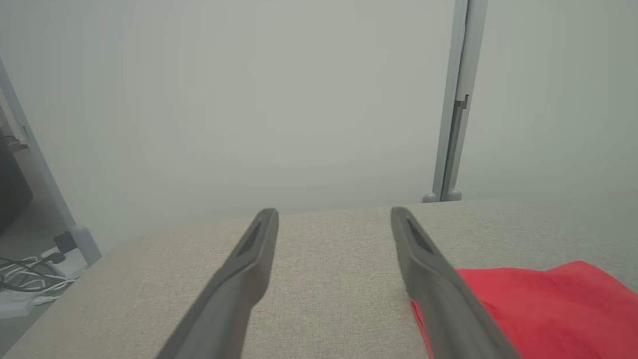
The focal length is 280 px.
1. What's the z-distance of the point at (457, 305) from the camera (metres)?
0.063 metres.
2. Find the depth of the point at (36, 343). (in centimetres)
28.8 centimetres.
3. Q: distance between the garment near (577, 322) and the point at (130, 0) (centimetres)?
83.5 centimetres.
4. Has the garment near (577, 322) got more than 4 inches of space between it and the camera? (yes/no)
Yes.
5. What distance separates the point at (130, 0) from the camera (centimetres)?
58.1 centimetres.
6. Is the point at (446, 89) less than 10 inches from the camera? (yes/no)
No.
